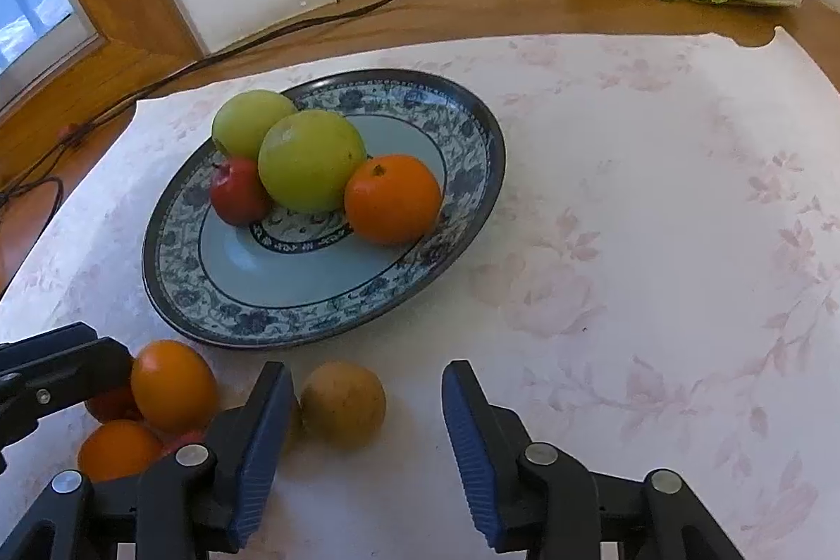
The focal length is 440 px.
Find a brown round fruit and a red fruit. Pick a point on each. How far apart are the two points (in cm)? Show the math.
Brown round fruit: at (342, 403), depth ≈ 12.0 cm
Red fruit: at (237, 193), depth ≈ 18.5 cm
Difference in the image plane ≈ 8.7 cm
Depth difference = 18.5 - 12.0 = 6.5 cm
Distance = √(difference in the image plane² + depth difference²) = √(8.7² + 6.5²) = 10.9 cm
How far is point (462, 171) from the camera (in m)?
0.178
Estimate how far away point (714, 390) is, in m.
0.102
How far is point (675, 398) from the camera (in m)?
0.106
